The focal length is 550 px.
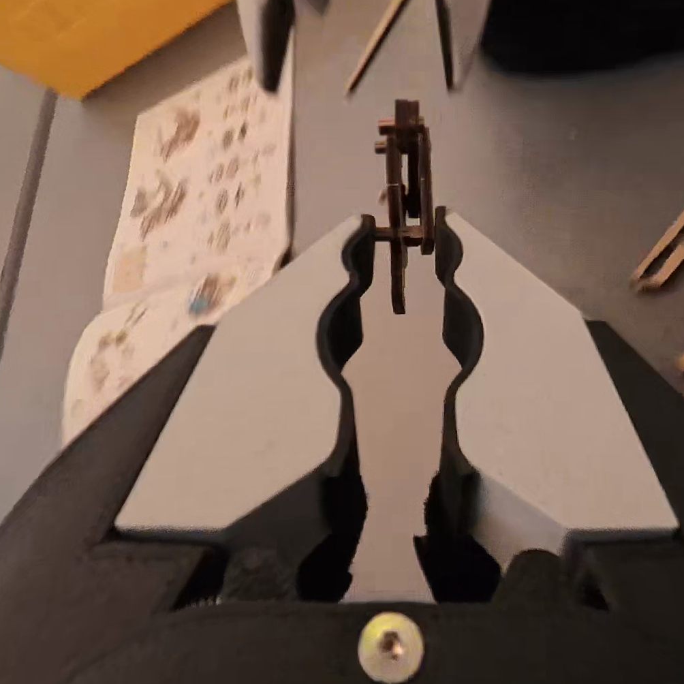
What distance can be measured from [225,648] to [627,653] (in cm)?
3.7

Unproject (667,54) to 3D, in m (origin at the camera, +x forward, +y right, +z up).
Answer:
(0.188, 0.128, 0.114)

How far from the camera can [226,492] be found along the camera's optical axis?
0.074 m

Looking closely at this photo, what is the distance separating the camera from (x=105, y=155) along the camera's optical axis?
411 mm

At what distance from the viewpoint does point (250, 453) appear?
0.255ft

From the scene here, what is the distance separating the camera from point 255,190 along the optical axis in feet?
0.989

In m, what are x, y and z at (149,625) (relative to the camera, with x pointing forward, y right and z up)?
(0.059, -0.018, -0.026)

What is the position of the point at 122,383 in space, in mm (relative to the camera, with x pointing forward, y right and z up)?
(301, -109, -17)

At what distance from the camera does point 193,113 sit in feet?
1.187

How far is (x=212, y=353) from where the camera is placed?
9.3cm

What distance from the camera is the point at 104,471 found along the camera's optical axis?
0.078m

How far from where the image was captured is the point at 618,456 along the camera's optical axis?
71 mm

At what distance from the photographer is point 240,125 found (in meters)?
0.328
